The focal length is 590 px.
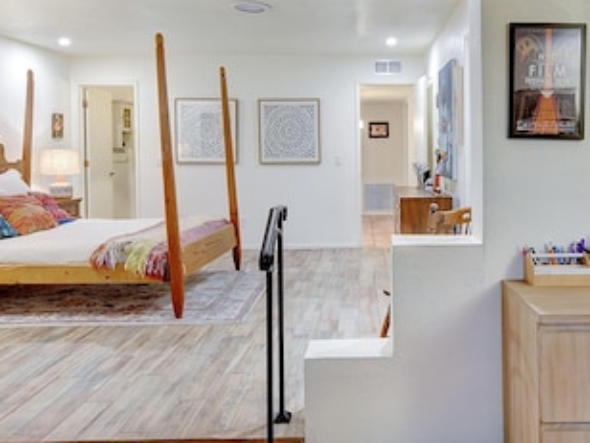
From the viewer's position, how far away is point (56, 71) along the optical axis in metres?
7.19

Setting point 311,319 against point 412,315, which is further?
point 311,319

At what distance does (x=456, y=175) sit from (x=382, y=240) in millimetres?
3031

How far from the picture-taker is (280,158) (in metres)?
7.12

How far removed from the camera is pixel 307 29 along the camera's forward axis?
219 inches

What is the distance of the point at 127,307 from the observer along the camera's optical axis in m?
4.68

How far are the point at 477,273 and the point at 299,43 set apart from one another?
4457 mm

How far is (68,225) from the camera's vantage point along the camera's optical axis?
5.52 meters

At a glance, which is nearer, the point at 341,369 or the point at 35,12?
the point at 341,369

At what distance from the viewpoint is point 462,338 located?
2421mm

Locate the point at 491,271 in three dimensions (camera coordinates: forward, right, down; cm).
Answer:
(239, 83, 21)

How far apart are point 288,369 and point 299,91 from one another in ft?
14.6

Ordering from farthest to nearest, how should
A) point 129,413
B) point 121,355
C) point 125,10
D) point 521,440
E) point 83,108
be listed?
point 83,108, point 125,10, point 121,355, point 129,413, point 521,440

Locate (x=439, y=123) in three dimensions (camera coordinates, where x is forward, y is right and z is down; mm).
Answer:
(5365, 1378, -925)

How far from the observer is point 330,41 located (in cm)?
608

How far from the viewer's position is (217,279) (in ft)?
18.1

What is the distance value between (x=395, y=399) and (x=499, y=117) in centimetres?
126

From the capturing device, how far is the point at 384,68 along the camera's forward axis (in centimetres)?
686

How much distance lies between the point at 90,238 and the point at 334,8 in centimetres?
262

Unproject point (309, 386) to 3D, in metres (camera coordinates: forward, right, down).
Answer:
(2.47, 0.07, 0.68)

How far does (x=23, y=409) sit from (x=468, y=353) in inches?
79.6

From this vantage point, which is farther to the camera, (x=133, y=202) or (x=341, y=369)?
(x=133, y=202)

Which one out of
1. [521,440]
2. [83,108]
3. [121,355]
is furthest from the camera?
[83,108]
